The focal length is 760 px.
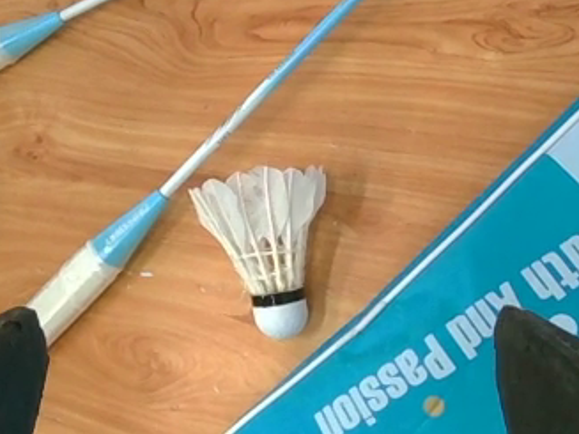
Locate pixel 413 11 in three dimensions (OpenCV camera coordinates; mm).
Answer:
(63, -104, 390)

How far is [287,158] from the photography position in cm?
40.4

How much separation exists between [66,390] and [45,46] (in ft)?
0.730

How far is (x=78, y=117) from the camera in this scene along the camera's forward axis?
472 millimetres

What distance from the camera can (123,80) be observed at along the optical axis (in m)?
0.462

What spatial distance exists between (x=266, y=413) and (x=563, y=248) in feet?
0.505

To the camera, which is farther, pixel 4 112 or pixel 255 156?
pixel 4 112

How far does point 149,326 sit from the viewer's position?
16.55 inches

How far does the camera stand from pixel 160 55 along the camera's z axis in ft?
1.488

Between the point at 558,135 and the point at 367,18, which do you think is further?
the point at 367,18

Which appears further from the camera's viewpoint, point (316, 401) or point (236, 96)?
point (236, 96)

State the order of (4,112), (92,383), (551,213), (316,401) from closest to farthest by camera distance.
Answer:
(551,213) → (316,401) → (92,383) → (4,112)

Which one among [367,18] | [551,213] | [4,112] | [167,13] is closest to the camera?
[551,213]

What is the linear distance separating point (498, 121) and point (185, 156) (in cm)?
17.4

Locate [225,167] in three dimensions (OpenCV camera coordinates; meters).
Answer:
(-0.035, -0.027, 0.420)

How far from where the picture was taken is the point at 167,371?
1.344 feet

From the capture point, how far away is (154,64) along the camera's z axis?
0.454 m

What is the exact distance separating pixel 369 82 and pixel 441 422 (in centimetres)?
17.3

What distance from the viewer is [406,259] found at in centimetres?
36.6

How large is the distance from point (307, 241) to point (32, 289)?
0.184 m

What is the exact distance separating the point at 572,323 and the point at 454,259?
0.183 ft

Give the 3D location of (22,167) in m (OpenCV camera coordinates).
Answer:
(-0.172, -0.032, 0.483)

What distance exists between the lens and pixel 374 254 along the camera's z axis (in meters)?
0.373
